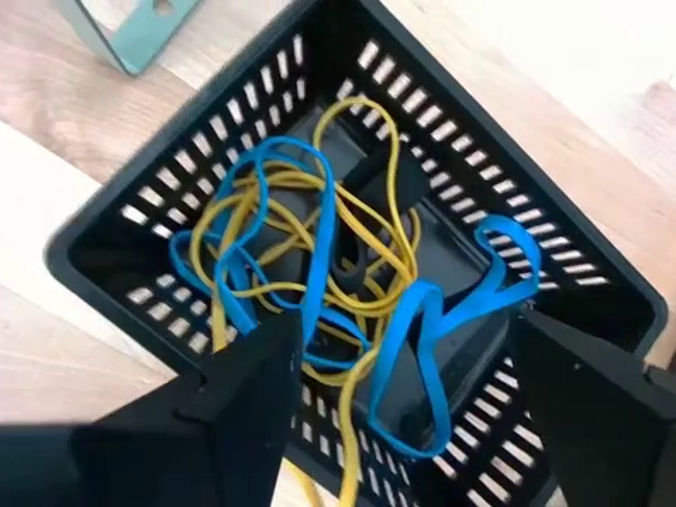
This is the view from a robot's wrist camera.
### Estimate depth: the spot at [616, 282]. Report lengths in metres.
0.149 m

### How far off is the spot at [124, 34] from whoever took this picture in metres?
0.169 m

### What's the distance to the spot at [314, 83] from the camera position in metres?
0.163 m

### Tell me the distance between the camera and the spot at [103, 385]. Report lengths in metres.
0.166 m

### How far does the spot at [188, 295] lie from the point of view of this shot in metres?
0.158 m

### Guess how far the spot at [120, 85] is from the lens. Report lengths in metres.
0.169 m

